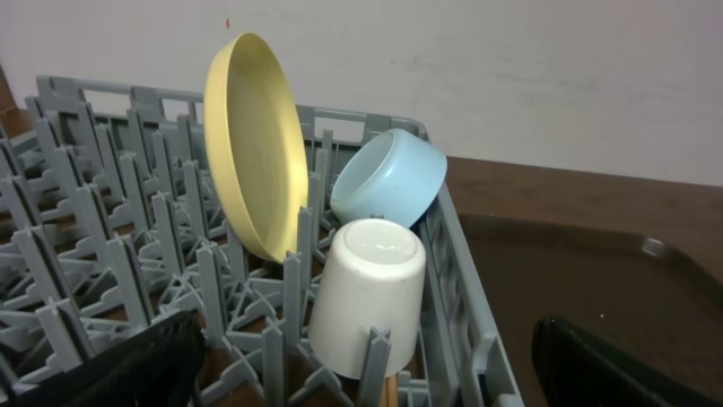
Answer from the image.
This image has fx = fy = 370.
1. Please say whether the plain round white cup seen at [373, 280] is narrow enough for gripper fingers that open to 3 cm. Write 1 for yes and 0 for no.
0
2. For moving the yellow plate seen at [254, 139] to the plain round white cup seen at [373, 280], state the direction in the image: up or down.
Down.
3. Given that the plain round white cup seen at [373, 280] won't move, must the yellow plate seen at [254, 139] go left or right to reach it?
Right.
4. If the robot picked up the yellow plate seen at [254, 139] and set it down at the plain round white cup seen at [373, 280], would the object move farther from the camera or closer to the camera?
Closer.
